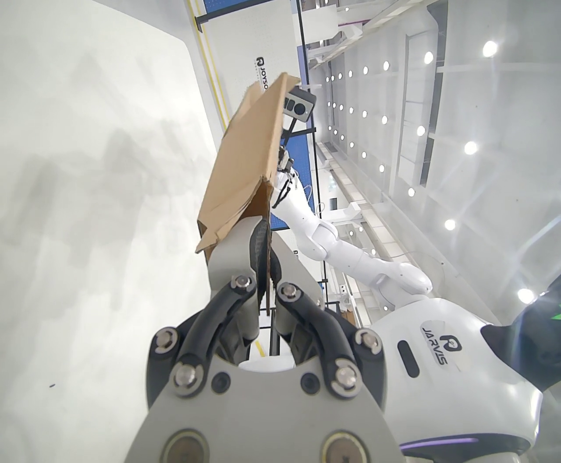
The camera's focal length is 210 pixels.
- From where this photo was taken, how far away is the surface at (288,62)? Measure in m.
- 2.432 m
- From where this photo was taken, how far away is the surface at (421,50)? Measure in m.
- 3.355 m
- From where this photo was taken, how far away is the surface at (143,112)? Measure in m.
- 0.324 m
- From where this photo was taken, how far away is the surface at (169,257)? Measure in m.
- 0.354 m
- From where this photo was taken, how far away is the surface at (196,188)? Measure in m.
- 0.486 m
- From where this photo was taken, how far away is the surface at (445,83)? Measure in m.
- 3.093 m
